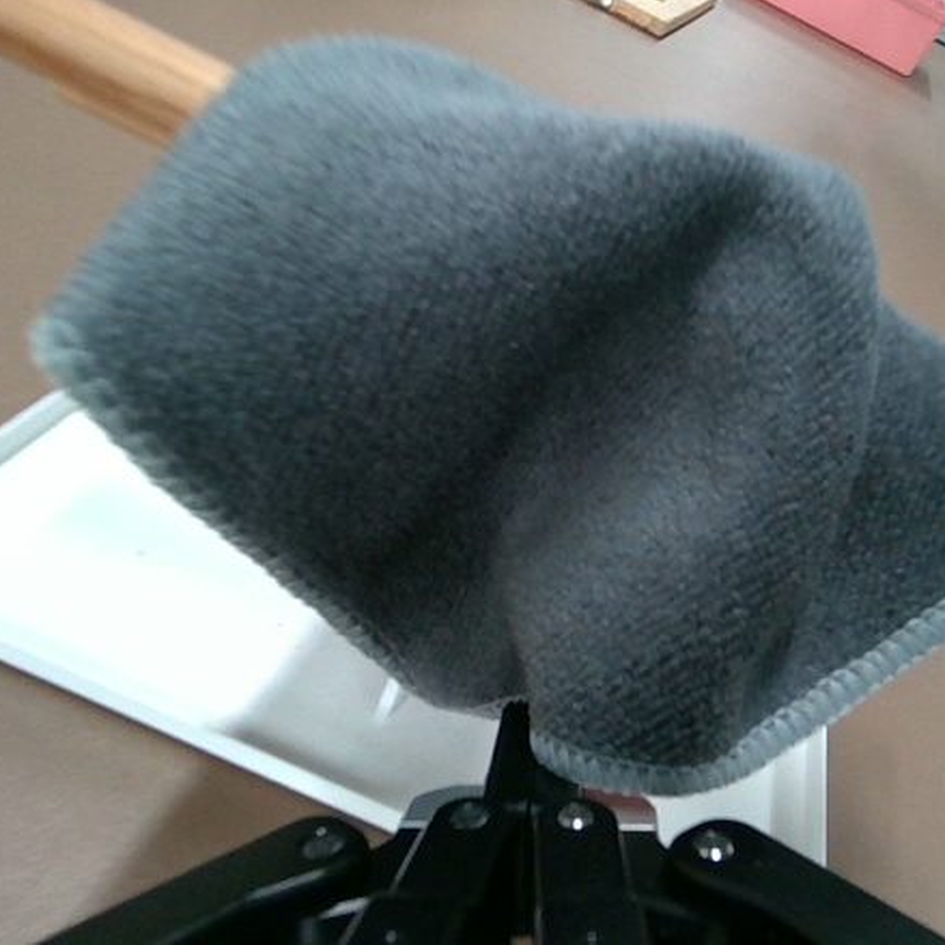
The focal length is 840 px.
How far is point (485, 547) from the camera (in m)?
0.121
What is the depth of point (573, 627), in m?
0.112
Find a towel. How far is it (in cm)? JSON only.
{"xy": [552, 390], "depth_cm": 11.4}
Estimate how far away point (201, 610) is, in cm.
20.9
